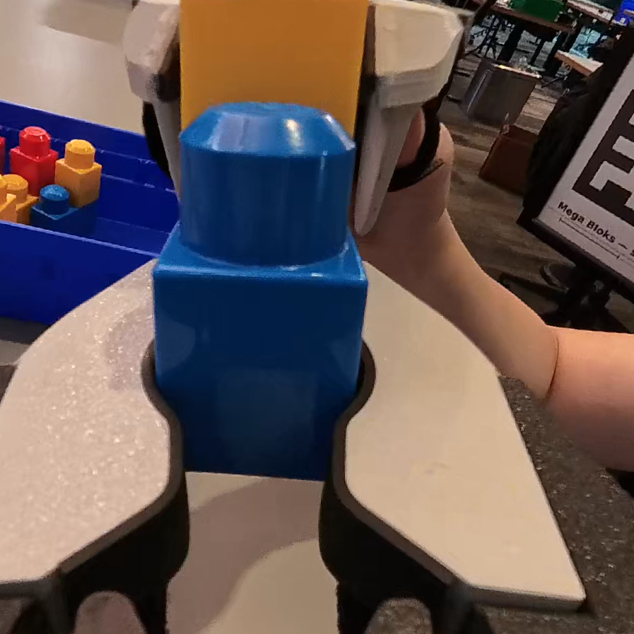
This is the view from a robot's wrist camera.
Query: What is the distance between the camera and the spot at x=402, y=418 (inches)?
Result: About 3.4 inches
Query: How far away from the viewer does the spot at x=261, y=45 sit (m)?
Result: About 0.097 meters
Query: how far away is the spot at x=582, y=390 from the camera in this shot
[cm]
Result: About 44.7 centimeters
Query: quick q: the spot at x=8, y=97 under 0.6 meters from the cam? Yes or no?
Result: No
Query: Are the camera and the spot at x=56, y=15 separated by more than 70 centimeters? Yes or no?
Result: Yes
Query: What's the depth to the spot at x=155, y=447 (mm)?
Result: About 77 millimeters
